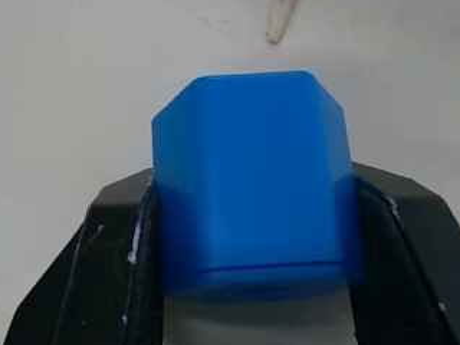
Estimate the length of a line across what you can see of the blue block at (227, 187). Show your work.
True span ≈ 3.0 cm
Edges: (157, 193), (354, 179)
Span in pixels = sqrt((354 - 157)^2 + (193 - 179)^2) = 197 px
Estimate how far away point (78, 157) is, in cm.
10.5
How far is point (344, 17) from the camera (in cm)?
11.4
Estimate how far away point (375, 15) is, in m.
0.11
